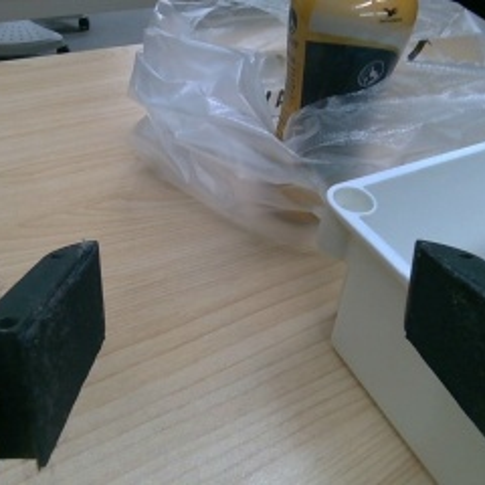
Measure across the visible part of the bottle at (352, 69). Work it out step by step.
Actual span ≈ 4.8 cm
Endpoints: (288, 63), (389, 73)
Apparent span = √((389 − 288)² + (73 − 63)²) = 101 px
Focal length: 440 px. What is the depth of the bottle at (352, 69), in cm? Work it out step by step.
Distance = focal length × actual span ÷ apparent span = 440 × 4.8 ÷ 101 = 20.9 cm
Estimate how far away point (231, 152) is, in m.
0.195
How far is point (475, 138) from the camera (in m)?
0.201
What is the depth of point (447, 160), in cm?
19.0
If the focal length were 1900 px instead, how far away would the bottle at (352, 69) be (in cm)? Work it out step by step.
Distance = focal length × actual span ÷ apparent span = 1900 × 4.8 ÷ 101 = 90.3 cm
